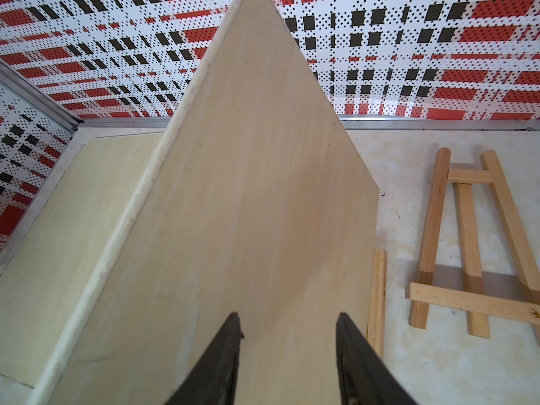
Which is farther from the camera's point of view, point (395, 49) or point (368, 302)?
point (395, 49)

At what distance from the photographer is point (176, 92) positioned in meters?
0.58

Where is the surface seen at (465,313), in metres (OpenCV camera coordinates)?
(0.277, 0.146, 0.305)

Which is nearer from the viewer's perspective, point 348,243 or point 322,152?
point 322,152

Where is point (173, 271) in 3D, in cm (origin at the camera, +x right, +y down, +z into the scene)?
(-4.1, 2.8, 10.2)

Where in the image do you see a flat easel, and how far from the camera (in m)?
(483, 305), 0.267 m

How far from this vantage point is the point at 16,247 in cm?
54.4

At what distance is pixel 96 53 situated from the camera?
51.1cm

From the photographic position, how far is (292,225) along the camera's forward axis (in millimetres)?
176

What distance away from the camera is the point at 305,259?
0.619 ft

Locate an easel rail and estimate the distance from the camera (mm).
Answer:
(376, 298), 295 mm

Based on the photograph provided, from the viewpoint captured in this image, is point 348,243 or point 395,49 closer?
point 348,243

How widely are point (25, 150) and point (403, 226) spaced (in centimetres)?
93.1

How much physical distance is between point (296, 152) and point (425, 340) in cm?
31.6

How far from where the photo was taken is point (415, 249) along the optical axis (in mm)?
352

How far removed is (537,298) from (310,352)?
0.32 metres

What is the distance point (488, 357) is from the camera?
28.1 centimetres

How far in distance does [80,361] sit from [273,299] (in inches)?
4.00

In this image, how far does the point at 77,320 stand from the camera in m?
0.08
